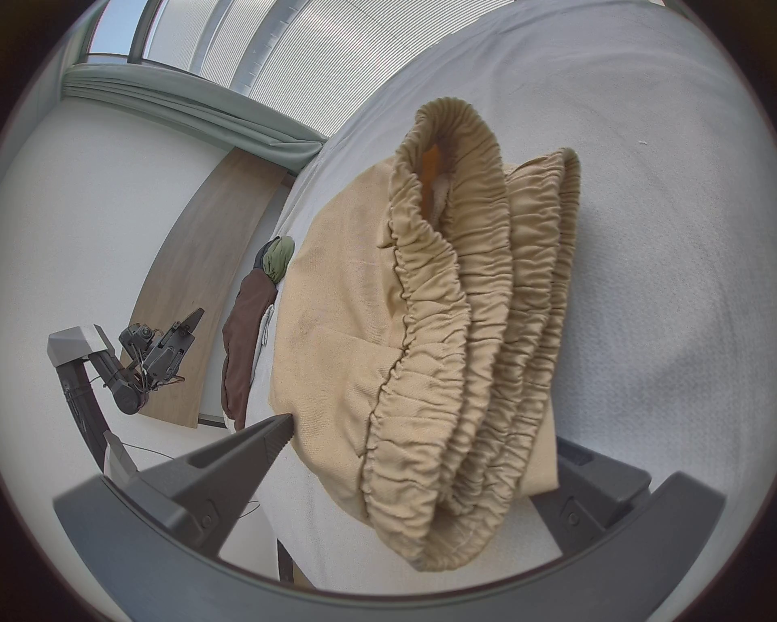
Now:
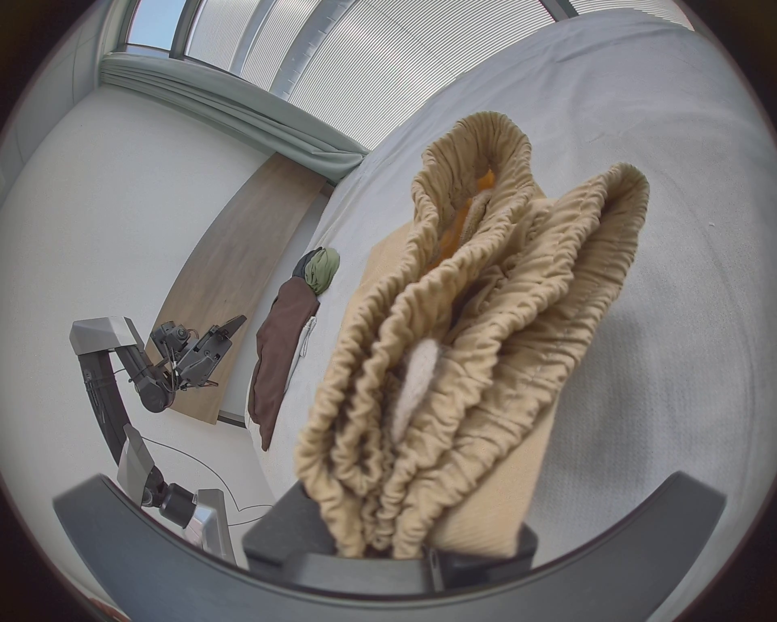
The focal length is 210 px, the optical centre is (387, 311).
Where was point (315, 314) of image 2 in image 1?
[273, 301]
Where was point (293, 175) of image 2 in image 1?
[253, 168]
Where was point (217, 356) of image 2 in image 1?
[181, 351]
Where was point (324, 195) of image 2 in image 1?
[285, 186]
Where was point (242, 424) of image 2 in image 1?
[221, 424]
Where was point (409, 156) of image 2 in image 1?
[358, 138]
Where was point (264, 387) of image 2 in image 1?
[233, 380]
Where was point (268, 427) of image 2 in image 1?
[240, 420]
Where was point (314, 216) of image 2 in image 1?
[276, 208]
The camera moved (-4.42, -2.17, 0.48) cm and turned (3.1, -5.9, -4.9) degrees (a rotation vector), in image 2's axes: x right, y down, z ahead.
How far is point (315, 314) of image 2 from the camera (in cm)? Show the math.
Same point in image 1: (273, 301)
Lens distortion: too large to triangulate
Depth by eye ≈ 45.2 cm
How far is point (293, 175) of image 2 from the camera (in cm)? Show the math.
Same point in image 1: (253, 168)
Lens distortion: too large to triangulate
Depth by eye ≈ 108.2 cm
